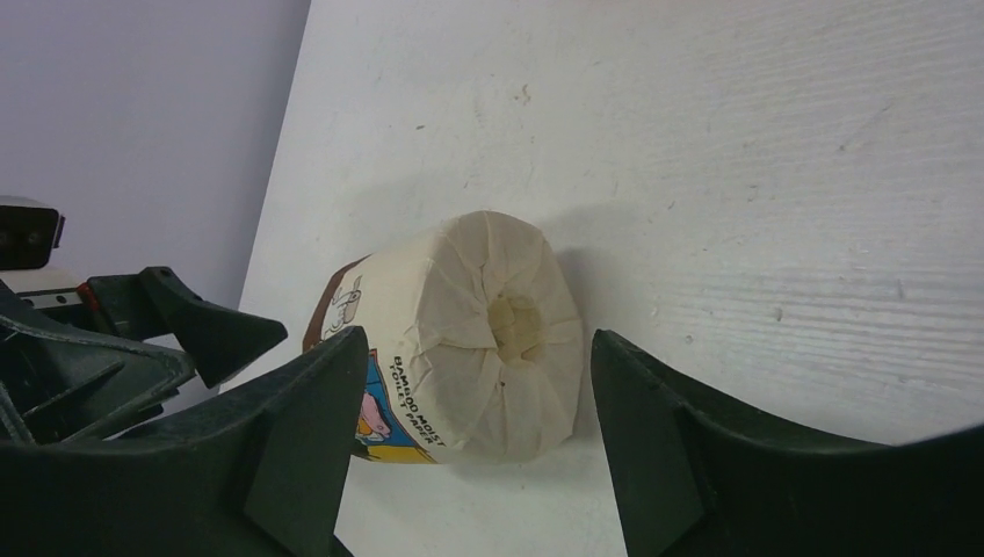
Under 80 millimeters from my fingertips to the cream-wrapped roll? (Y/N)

Y

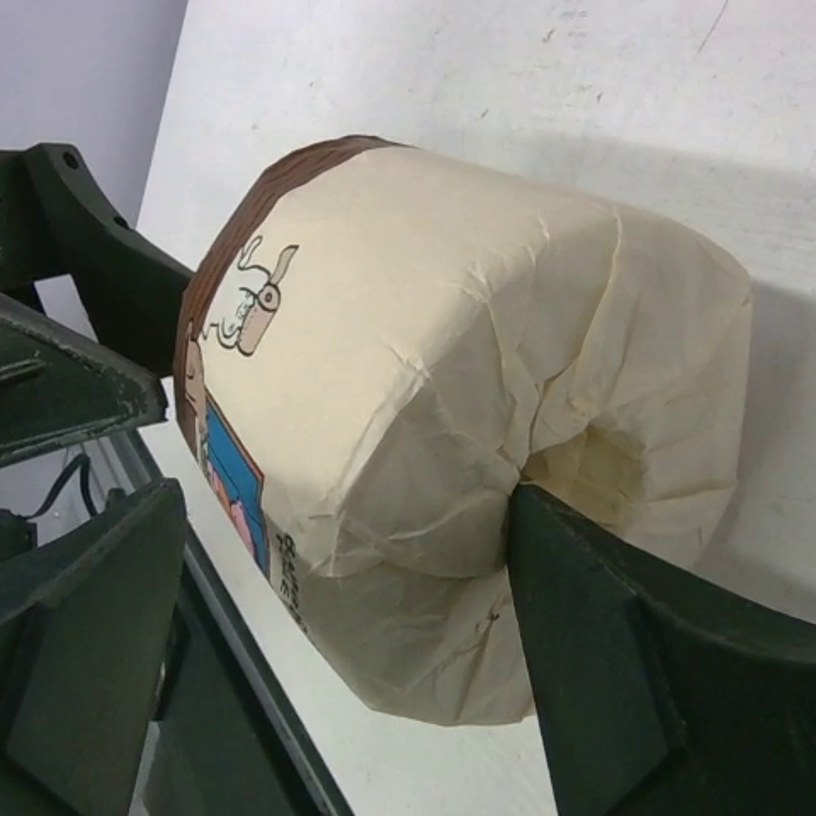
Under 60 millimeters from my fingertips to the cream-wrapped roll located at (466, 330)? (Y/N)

Y

